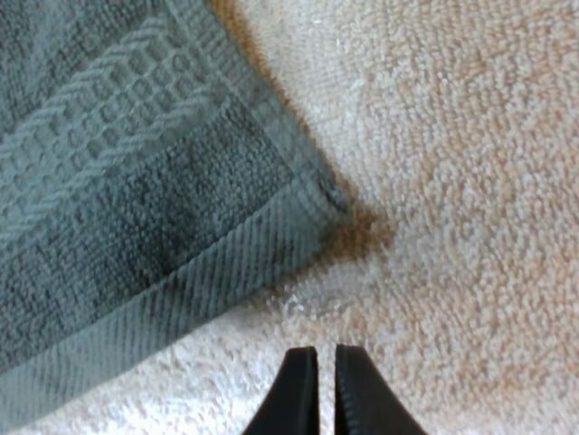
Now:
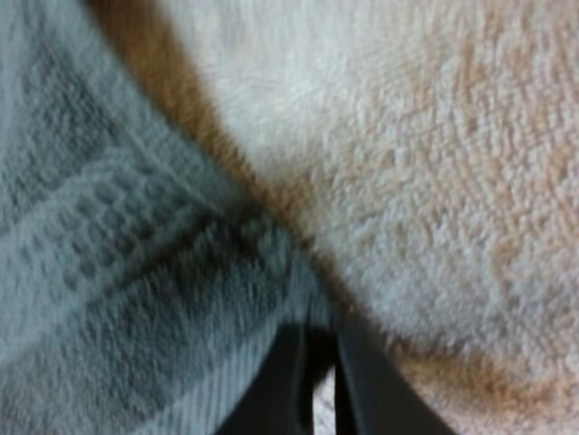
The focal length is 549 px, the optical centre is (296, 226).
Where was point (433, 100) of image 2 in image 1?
[342, 110]
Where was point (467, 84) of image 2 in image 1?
[367, 102]
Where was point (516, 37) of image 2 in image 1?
[405, 72]
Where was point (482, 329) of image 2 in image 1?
[361, 295]
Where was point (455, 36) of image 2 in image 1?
[362, 65]
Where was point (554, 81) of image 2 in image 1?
[428, 108]
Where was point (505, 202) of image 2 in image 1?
[387, 195]
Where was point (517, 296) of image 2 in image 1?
[389, 270]
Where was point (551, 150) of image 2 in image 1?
[422, 159]
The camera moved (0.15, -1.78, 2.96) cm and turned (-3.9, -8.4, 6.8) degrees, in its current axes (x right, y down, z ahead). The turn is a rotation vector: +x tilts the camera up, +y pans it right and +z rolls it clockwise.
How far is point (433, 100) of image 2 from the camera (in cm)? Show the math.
Match in image 1: (342, 110)
Lens distortion: small
Without the rotation = (342, 110) rotated by (3.9, 8.4, -6.8) degrees = (409, 58)
Parallax in y = 58 - 100 = -42 px
Pixels from centre = 58 - 226 = -168 px
Depth = (focal length × move down - pixels from centre × move ahead) / parallax = (549 × (-1.78) - (-168) × 2.96) / (-42) = (-977.22 - (-497.28)) / (-42) = -479.94 / (-42) = 11.4 cm
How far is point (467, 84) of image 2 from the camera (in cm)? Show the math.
Match in image 1: (367, 102)
Lens distortion: small
Without the rotation = (367, 102) rotated by (3.9, 8.4, -6.8) degrees = (435, 45)
Parallax in y = 45 - 84 = -39 px
Pixels from centre = 45 - 226 = -181 px
Depth = (focal length × move down - pixels from centre × move ahead) / parallax = (549 × (-1.78) - (-181) × 2.96) / (-39) = (-977.22 - (-535.76)) / (-39) = -441.46 / (-39) = 11.3 cm
